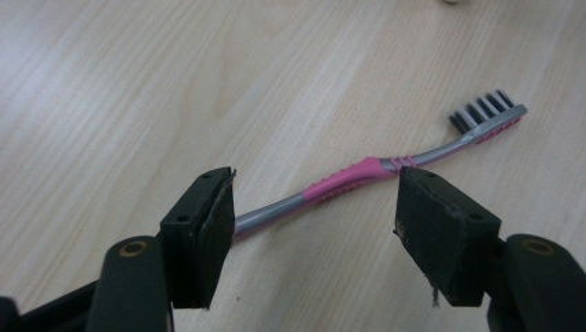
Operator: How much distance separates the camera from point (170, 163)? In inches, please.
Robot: Its depth is about 6.1 inches.
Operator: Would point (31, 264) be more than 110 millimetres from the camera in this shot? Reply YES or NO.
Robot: YES
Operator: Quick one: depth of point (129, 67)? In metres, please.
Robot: About 0.176 metres from the camera.
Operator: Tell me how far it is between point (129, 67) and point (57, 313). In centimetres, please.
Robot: 15.3 centimetres
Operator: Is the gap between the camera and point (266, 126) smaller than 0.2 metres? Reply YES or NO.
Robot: YES
